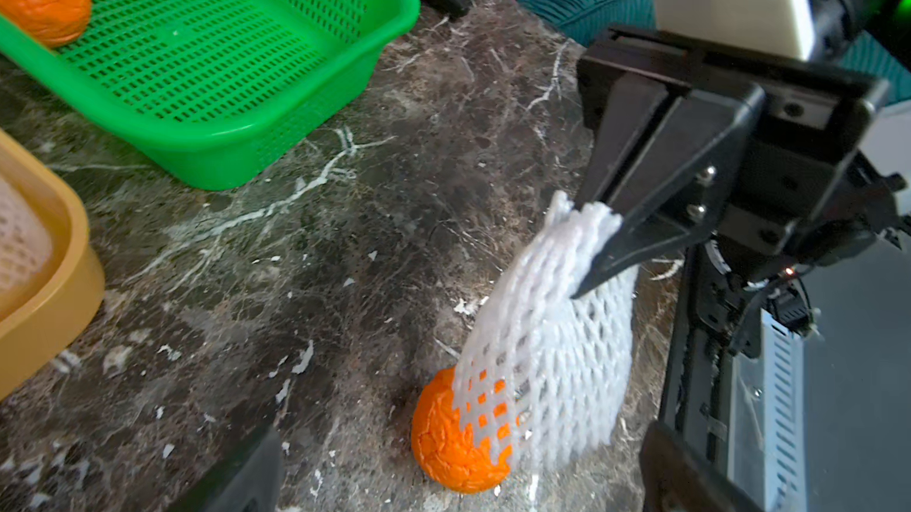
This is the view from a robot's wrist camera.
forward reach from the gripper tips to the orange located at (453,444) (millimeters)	72
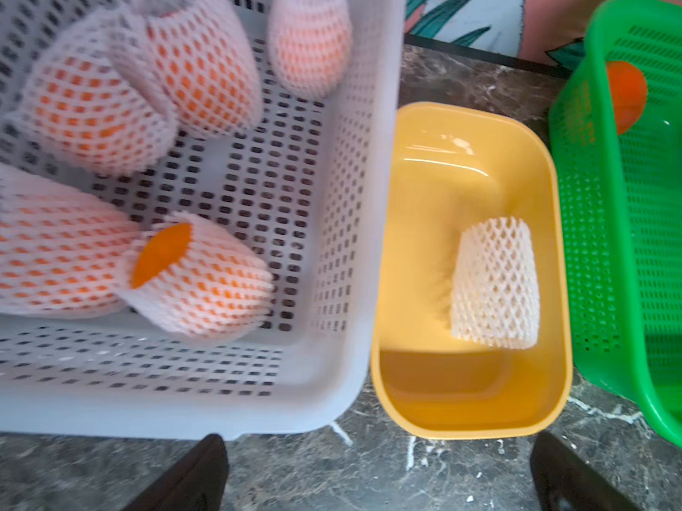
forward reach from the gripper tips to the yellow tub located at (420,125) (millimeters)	238
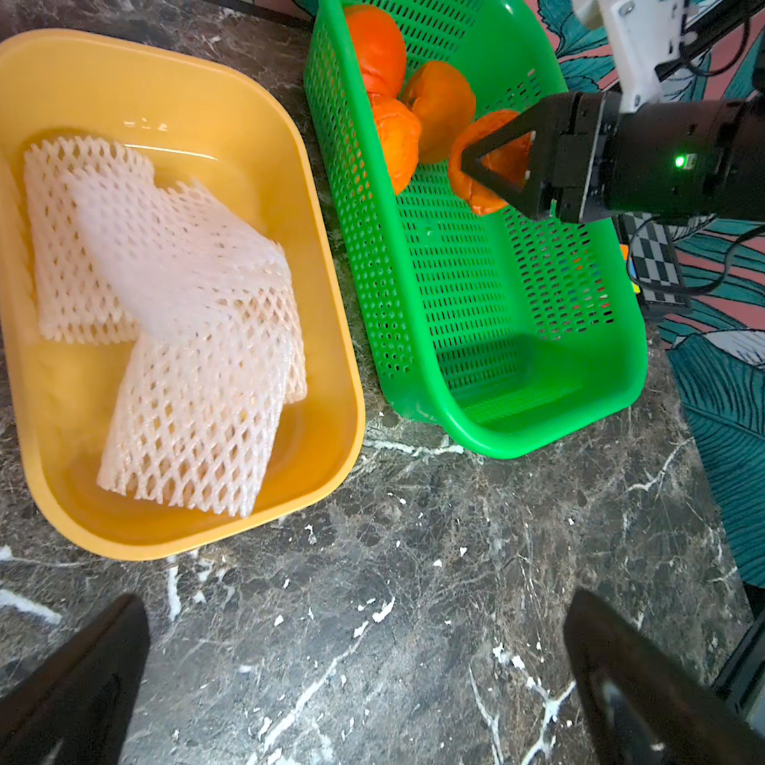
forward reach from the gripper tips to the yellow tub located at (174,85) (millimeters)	234
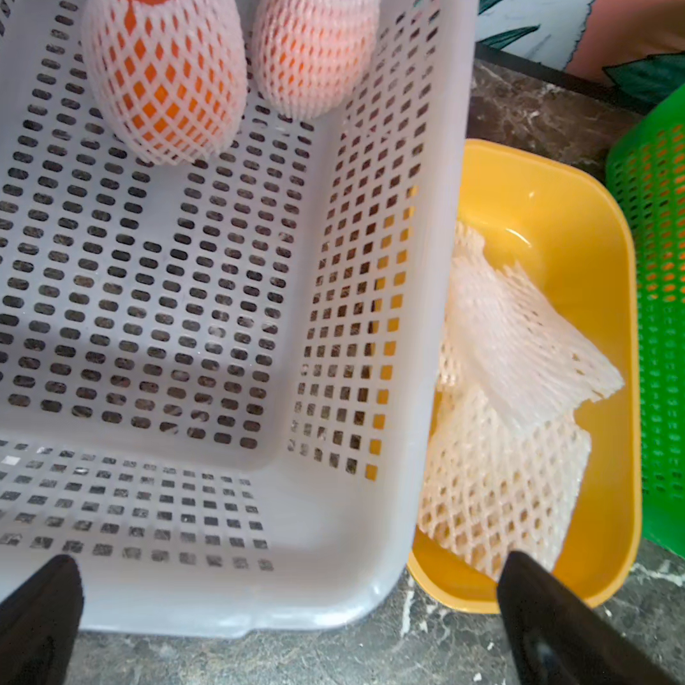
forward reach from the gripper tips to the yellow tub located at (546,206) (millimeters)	239
